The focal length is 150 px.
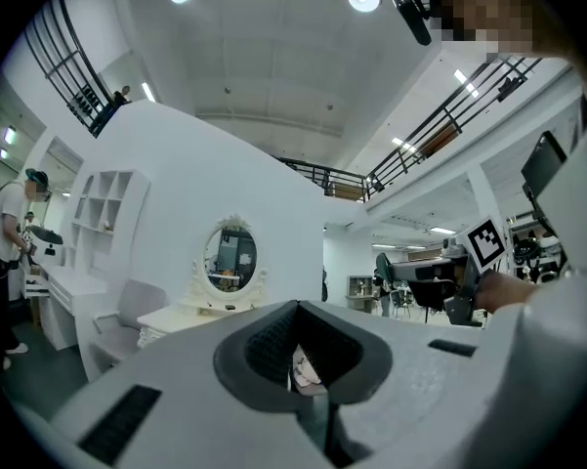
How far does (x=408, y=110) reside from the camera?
3172 mm

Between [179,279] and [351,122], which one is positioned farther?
[351,122]

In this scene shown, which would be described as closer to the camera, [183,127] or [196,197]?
[196,197]

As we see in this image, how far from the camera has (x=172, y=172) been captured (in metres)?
1.244

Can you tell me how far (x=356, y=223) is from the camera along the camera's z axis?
4048mm

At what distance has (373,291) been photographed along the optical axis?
425.2 cm

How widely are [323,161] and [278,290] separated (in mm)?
6713

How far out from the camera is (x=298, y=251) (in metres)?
1.329

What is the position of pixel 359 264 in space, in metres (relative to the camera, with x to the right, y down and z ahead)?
(2.132, 0.968, 4.464)

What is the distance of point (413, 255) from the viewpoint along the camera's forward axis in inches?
222.20

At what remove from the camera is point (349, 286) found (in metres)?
4.206

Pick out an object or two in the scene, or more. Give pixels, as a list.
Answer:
- vanity mirror (230,262)

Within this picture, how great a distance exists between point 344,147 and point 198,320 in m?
6.464

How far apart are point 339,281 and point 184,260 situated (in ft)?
13.111

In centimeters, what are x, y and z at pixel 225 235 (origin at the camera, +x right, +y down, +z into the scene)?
(-60.5, 1.5, 123.7)

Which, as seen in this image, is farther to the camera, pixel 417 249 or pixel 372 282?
pixel 417 249

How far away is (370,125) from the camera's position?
3.610m

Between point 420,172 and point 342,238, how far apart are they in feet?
9.362
